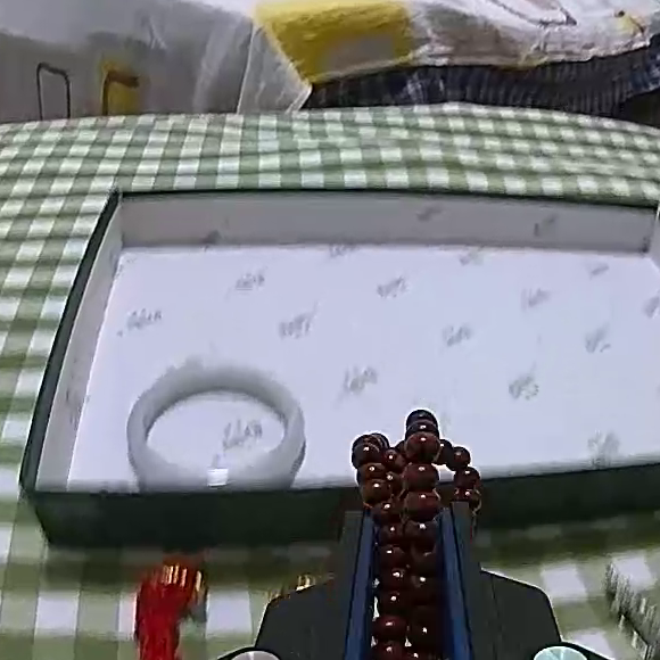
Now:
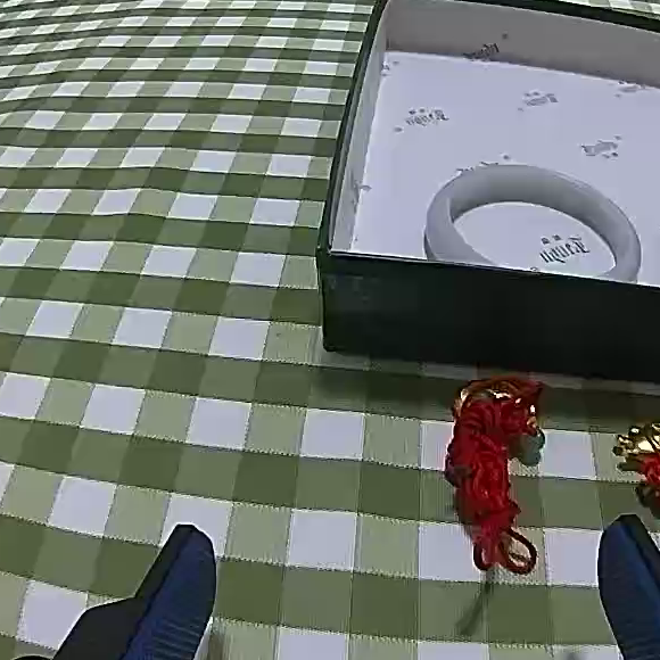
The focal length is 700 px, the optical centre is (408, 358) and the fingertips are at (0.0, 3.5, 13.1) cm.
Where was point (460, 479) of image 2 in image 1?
[140, 642]
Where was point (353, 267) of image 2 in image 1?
[43, 497]
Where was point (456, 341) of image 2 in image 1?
[146, 530]
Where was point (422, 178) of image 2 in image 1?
[132, 384]
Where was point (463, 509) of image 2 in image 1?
out of view
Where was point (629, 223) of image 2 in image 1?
[298, 407]
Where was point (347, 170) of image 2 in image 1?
[58, 394]
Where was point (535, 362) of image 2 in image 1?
[211, 538]
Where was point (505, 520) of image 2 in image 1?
out of view
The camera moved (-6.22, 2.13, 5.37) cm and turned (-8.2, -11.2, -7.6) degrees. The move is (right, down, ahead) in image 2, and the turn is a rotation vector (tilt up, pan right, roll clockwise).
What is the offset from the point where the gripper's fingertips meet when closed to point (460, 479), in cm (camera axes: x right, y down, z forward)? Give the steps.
Same point in image 1: (140, 642)
Lens distortion: too large to triangulate
Depth ≈ 15.7 cm
Right of the camera = (x - centre x) × depth / focal length = (460 - 408) × 15.7 / 700 = 1.2 cm
Down from the camera = (y - centre y) × depth / focal length = (479 - 358) × 15.7 / 700 = 2.7 cm
From the fingertips = (right, down, depth) - fingertips = (1.2, 2.7, 15.7) - (0.0, 3.5, 13.1) = (1.2, -0.8, 2.6) cm
Between the fingers? no
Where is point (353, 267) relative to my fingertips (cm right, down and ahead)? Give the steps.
Same point in image 1: (43, 497)
Lens distortion: too large to triangulate
Depth ≈ 16.0 cm
Right of the camera = (x - centre x) × depth / focal length = (353 - 408) × 16.0 / 700 = -1.3 cm
Down from the camera = (y - centre y) × depth / focal length = (267 - 358) × 16.0 / 700 = -2.1 cm
From the fingertips = (right, down, depth) - fingertips = (-1.3, -2.1, 16.0) - (0.0, 3.5, 13.1) = (-1.3, -5.6, 2.9) cm
Between the fingers? no
